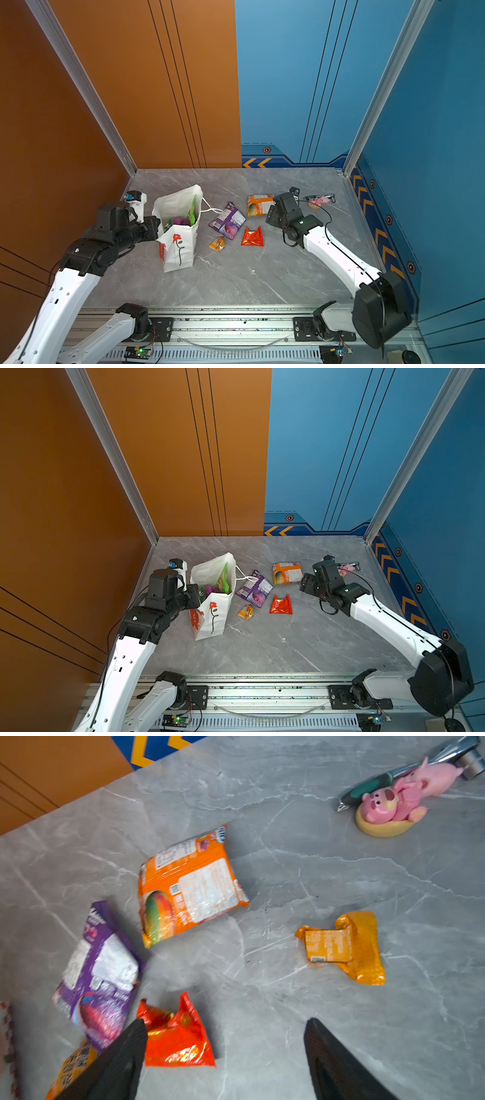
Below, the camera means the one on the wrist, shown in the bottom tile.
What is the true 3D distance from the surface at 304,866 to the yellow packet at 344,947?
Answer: 10.6 centimeters.
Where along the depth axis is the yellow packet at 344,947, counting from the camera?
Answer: 22.4 centimeters.
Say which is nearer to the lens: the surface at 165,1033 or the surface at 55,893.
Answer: The surface at 165,1033.
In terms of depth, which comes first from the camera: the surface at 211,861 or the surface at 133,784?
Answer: The surface at 211,861.
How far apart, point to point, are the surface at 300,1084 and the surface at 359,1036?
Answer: 7.4 centimeters.
